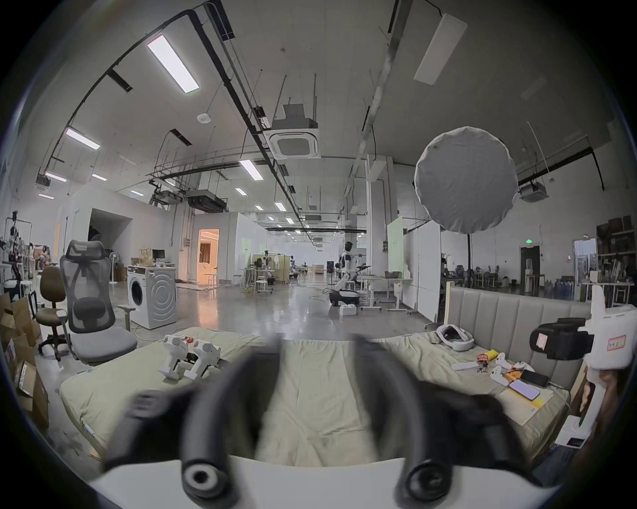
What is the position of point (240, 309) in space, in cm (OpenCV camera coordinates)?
(-172.5, 117.9, 381.0)

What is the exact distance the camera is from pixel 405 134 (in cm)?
468.3

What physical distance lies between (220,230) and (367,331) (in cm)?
680.9

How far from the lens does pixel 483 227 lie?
109.5 centimetres

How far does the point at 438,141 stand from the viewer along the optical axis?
0.938 meters

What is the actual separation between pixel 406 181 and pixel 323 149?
3.386 metres

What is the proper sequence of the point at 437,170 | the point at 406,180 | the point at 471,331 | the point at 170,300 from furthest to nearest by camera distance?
the point at 406,180, the point at 170,300, the point at 437,170, the point at 471,331

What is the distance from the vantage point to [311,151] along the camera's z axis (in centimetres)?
348.3

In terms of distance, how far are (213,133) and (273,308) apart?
5.768 metres

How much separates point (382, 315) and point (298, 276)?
4.525 m

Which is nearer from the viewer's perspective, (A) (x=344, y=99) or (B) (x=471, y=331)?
(B) (x=471, y=331)

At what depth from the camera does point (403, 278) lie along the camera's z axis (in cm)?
385.3

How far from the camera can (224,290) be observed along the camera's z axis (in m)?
5.789

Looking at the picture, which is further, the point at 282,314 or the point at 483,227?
the point at 282,314

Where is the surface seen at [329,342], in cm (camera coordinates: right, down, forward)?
(6.8, 56.3, 113.1)

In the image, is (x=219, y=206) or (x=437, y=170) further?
(x=219, y=206)

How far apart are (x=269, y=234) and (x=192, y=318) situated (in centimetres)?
574.9

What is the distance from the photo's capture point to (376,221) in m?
6.259

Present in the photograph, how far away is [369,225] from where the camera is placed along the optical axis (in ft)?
20.984

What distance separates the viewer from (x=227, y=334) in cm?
113.1

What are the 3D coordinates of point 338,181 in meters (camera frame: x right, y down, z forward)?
(0.909, -3.325, 8.076)

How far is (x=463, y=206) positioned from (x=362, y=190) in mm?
6648

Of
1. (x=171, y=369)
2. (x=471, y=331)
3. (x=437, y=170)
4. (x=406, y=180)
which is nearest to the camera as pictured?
(x=171, y=369)
